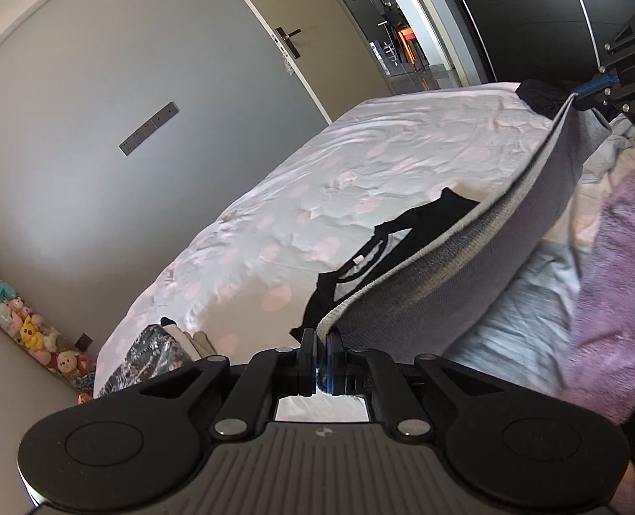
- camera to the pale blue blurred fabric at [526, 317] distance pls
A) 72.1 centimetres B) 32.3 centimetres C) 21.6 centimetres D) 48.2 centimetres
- B
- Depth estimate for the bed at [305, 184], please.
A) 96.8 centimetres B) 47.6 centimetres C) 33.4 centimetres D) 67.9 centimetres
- A
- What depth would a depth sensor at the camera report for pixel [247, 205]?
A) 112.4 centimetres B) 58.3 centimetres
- A
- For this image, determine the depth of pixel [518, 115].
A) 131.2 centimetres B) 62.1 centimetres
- B
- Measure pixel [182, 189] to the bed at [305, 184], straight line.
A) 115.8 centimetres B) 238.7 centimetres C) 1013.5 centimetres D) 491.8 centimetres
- A
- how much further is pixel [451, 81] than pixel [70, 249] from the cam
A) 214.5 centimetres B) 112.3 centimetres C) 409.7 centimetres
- B
